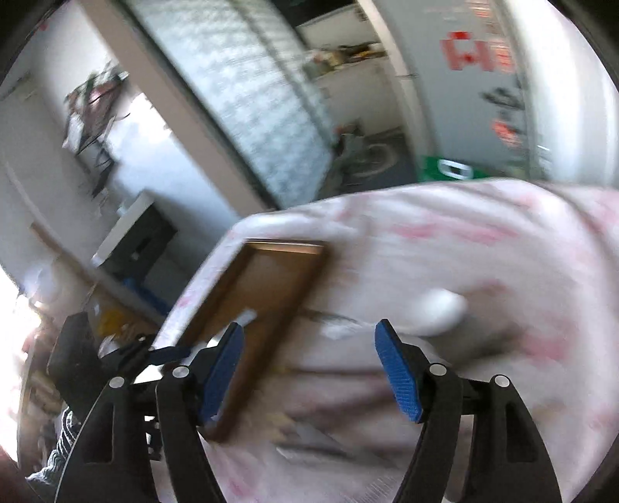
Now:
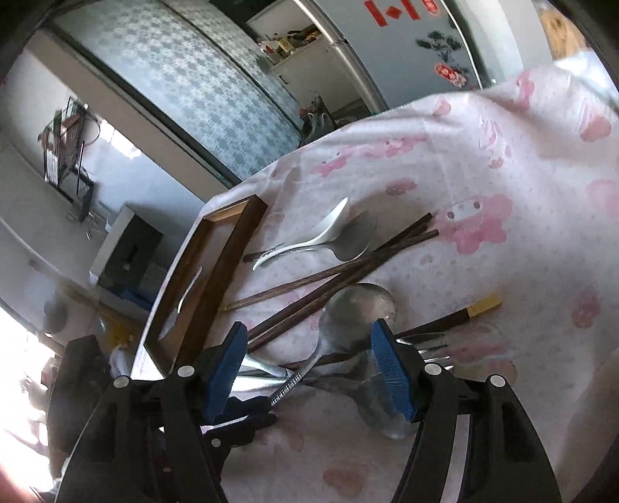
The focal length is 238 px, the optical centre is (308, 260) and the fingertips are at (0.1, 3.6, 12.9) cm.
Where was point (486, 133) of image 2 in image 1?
[571, 249]
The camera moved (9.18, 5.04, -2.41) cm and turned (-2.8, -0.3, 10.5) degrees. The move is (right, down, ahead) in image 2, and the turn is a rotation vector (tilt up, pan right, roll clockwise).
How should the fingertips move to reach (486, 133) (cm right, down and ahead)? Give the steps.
Match in image 1: (571, 249)
Lens distortion: too large to triangulate
Estimated depth ~ 14.5 cm
Right of the camera ~ 16.0 cm
Down from the camera ~ -11.4 cm
From the fingertips = (right, down, depth) - fingertips = (16.0, -11.4, 14.5) - (0.1, 3.6, 12.9) = (15.9, -15.0, 1.6) cm
Between the fingers? no
